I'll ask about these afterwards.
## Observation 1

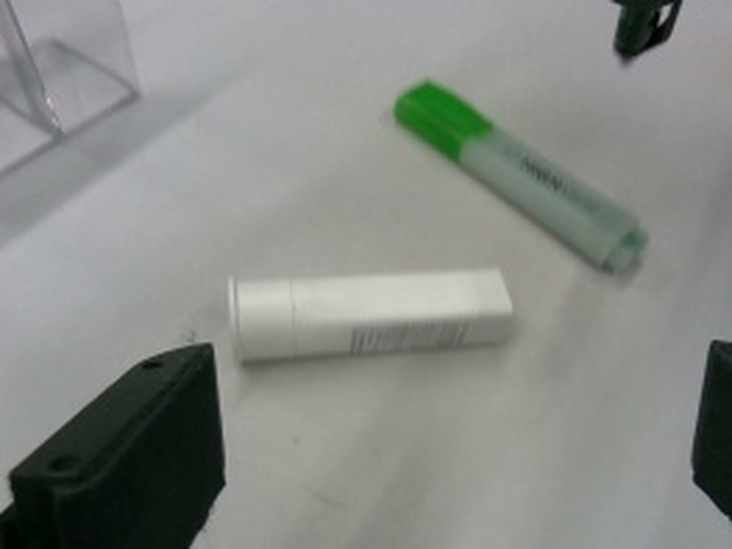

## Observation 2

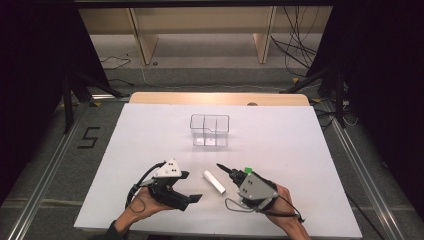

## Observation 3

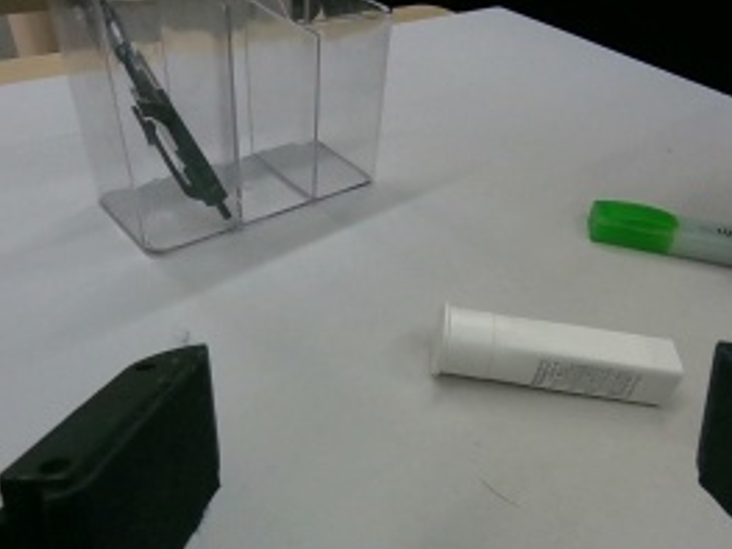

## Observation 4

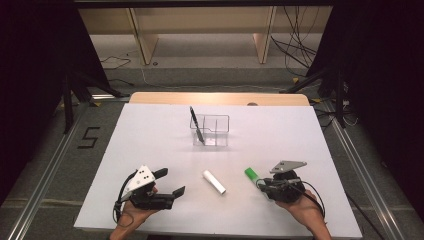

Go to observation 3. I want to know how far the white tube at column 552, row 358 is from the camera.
0.213 meters.
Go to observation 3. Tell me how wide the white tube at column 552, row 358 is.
0.024 meters.
